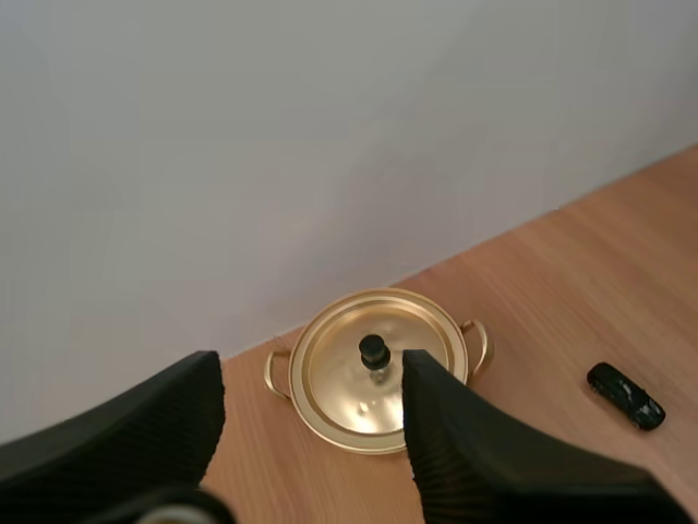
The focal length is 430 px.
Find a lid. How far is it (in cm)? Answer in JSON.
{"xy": [345, 368], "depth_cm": 40.0}
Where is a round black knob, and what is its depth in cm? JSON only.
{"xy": [374, 349], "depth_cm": 37.9}
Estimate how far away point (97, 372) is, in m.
0.463
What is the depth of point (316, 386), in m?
0.398
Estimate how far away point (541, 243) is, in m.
0.546
